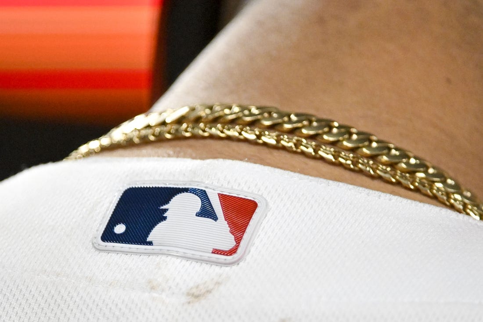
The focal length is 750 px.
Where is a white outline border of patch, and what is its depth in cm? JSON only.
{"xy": [179, 250], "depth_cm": 16.3}
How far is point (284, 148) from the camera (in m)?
0.19
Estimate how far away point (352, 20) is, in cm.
22.1
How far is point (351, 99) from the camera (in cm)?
20.5
